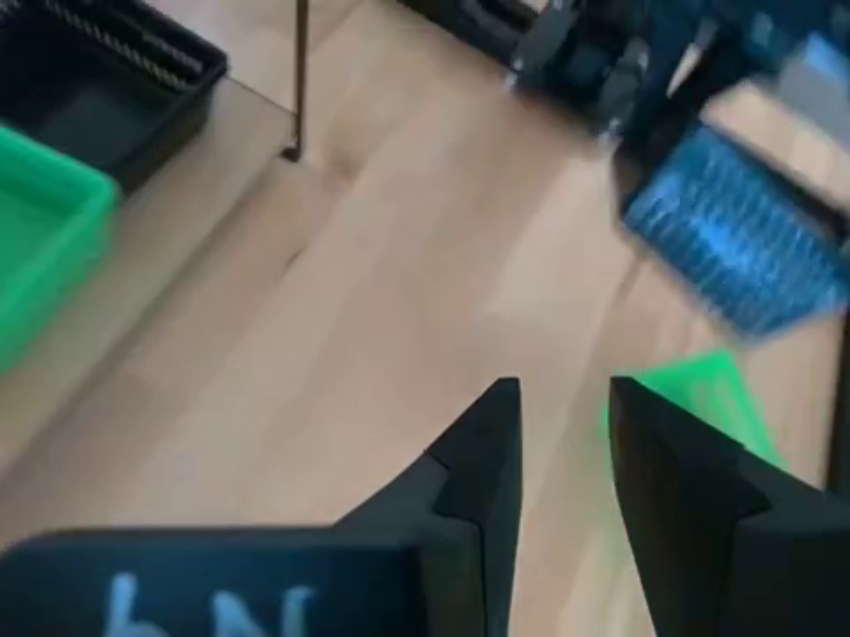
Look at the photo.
Prompt: Turning the photo upside down by spinning it 180 degrees, on which side would the green basket at (27,200) appear, right or left?
Response: right

Prompt: To centre the green basket at (27,200), which direction would be productive to pan, left or right?
Response: left

